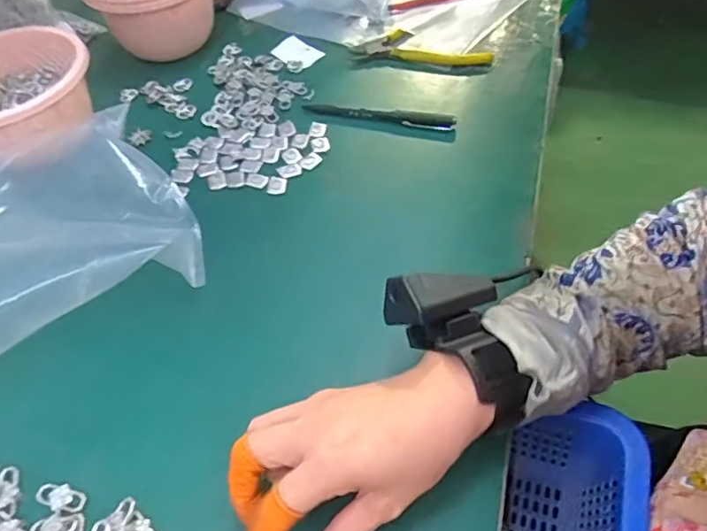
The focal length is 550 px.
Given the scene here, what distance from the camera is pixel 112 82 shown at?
23.39 inches

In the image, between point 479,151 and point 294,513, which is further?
point 479,151

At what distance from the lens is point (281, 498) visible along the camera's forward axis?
0.282 metres

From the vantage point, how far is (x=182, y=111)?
0.566m

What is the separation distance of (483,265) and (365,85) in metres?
0.233

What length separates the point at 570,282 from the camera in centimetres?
35.6

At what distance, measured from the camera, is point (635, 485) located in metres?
0.350

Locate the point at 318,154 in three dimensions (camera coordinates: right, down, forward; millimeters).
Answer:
(-34, -107, 520)

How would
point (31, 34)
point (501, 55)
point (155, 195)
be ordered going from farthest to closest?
1. point (501, 55)
2. point (31, 34)
3. point (155, 195)

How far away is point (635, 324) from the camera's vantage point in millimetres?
341

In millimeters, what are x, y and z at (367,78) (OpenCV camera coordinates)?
(15, -205, 592)

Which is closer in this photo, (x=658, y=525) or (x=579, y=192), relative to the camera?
(x=658, y=525)

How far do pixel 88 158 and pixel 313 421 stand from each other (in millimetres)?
324

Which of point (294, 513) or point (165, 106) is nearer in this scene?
point (294, 513)

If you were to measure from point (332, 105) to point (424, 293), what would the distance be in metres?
0.299

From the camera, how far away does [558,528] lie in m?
0.409

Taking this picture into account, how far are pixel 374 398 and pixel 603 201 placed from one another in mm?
1608

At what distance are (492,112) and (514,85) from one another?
51mm

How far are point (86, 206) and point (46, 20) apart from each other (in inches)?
13.84

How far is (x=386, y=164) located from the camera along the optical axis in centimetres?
51.1

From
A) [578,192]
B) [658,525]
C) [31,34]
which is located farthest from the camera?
[578,192]

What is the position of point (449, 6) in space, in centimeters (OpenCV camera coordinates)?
(11.7, -31.6, 66.5)

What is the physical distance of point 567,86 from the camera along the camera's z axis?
190.3 centimetres
